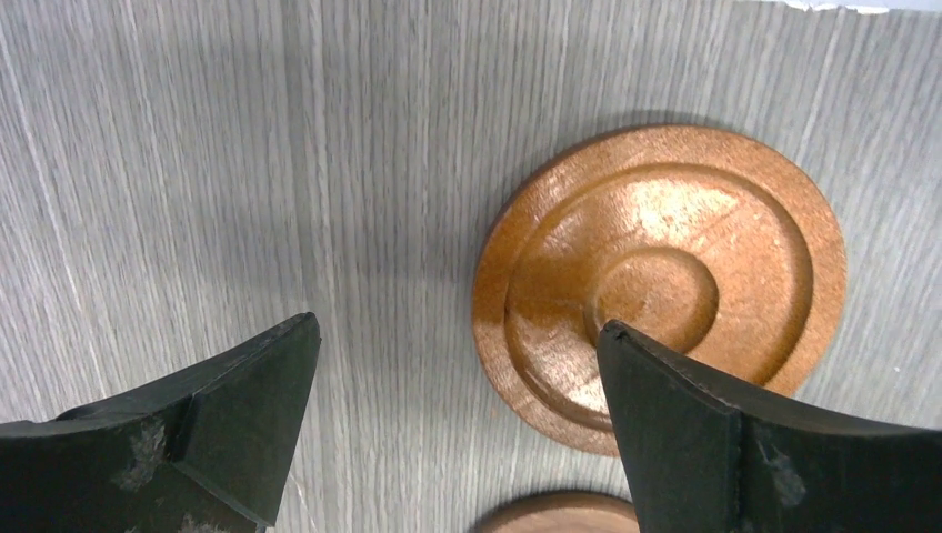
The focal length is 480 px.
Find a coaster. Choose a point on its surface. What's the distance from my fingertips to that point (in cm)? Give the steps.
Where the fingertips would meet: pixel (455, 331), depth ≈ 14.9 cm
Coaster: pixel (669, 232), depth ≈ 13.9 cm
Forward = object depth - fingertip depth = 13.9 - 14.9 = -1.0 cm
Right of the fingertips ≈ 6.2 cm
Down from the fingertips ≈ -3.0 cm
Straight-line distance = √(forward² + right² + down²) = √((-1.0)² + 6.2² + (-3.0)²) = 7.0 cm
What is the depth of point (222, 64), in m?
0.133
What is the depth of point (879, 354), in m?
0.157
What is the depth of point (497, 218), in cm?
14.2
